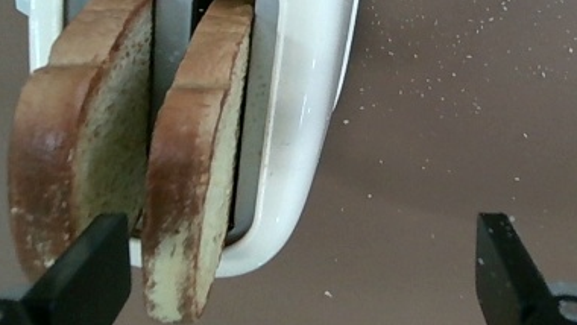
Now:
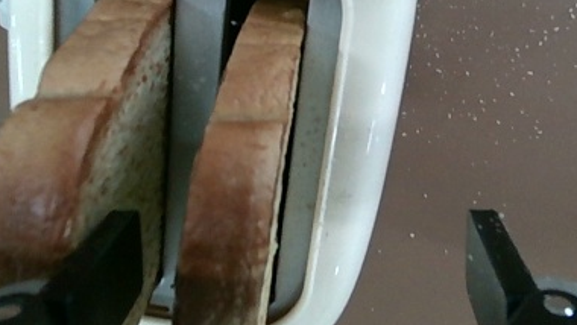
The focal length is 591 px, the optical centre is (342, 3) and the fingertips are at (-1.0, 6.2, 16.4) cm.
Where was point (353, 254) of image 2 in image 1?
[293, 191]
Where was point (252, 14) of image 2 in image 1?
[212, 7]
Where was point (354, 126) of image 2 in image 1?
[291, 91]
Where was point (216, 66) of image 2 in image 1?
[186, 43]
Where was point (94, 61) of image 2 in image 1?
[89, 40]
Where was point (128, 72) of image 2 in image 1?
[114, 49]
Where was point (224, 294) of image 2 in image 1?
[177, 204]
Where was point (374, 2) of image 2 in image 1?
out of view
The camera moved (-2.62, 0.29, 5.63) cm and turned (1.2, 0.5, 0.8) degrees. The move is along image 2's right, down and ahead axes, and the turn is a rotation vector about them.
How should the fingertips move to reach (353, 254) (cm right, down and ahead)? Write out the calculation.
Same point in image 1: (293, 191)
Lens distortion: small
With the camera's turn undone = (293, 191) rotated by (-1.2, -0.5, -0.8) degrees = (290, 206)
Shift in x = 290 - 353 = -63 px
Pixels from centre = 290 - 342 = -52 px
Depth = (focal length * move right - pixels from centre * move ahead) / shift = (591 * (-2.62) - (-52) * 5.63) / (-63) = (-1548.42 - (-292.76)) / (-63) = -1255.66 / (-63) = 19.9 cm
Right of the camera = (x - centre x) * depth / focal length = (353 - 342) * 19.9 / 591 = 0.4 cm
Down from the camera = (y - centre y) * depth / focal length = (254 - 3) * 19.9 / 591 = 8.5 cm
Offset = (right, down, depth) - fingertips = (0.4, 8.5, 19.9) - (-1.0, 6.2, 16.4) = (1.4, 2.3, 3.5) cm
Between the fingers? no
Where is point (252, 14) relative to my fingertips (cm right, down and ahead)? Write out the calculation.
Same point in image 1: (212, 7)
Lens distortion: small
With the camera's turn undone = (212, 7) rotated by (-1.2, -0.5, -0.8) degrees = (207, 21)
Shift in x = 207 - 252 = -45 px
Pixels from centre = 207 - 342 = -135 px
Depth = (focal length * move right - pixels from centre * move ahead) / shift = (591 * (-2.62) - (-135) * 5.63) / (-45) = (-1548.42 - (-760.05)) / (-45) = -788.37 / (-45) = 17.5 cm
Right of the camera = (x - centre x) * depth / focal length = (252 - 342) * 17.5 / 591 = -2.7 cm
Down from the camera = (y - centre y) * depth / focal length = (14 - 3) * 17.5 / 591 = 0.3 cm
Offset = (right, down, depth) - fingertips = (-2.7, 0.3, 17.5) - (-1.0, 6.2, 16.4) = (-1.7, -5.9, 1.1) cm
Between the fingers? no
